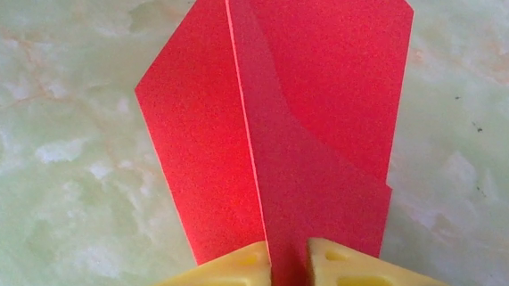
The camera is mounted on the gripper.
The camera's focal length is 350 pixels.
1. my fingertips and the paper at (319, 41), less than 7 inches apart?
Yes.
